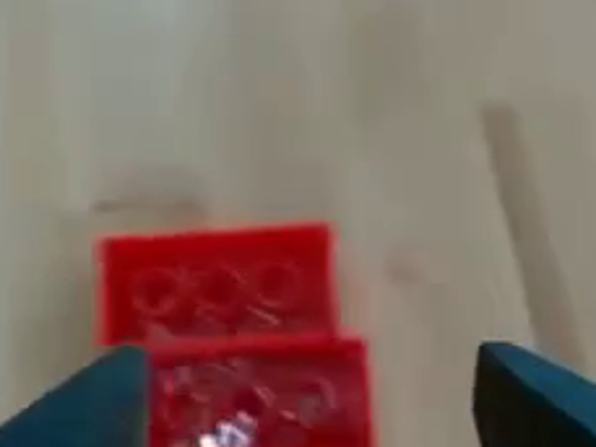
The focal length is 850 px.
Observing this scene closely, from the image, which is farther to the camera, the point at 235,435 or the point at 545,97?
the point at 545,97

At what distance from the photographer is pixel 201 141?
0.852 ft

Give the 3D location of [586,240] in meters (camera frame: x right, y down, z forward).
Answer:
(0.082, 0.005, 0.248)

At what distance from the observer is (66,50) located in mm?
270

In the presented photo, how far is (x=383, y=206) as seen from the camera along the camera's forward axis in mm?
252

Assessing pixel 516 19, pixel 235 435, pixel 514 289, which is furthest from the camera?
pixel 516 19

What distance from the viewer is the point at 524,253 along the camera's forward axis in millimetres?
247

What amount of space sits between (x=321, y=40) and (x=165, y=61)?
4.9cm

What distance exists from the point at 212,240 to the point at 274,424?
2.03 inches

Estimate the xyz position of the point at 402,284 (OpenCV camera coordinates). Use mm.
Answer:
(29, 18, 246)

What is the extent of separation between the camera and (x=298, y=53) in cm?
26.7

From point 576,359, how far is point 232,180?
0.111m

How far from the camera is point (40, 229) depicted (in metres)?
0.253

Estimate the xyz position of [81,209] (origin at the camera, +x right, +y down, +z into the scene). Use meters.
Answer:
(-0.066, -0.004, 0.254)

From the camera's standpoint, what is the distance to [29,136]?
0.261m

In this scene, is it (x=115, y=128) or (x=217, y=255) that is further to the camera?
(x=115, y=128)

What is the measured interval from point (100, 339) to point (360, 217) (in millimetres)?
84

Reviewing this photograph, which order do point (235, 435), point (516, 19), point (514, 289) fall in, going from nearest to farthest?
point (235, 435)
point (514, 289)
point (516, 19)

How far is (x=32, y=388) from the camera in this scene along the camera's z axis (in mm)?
239

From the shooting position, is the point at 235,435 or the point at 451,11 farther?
the point at 451,11

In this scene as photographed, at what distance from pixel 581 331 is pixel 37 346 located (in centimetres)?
15.5

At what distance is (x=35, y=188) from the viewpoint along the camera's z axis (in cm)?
25.6

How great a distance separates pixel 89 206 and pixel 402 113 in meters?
0.099
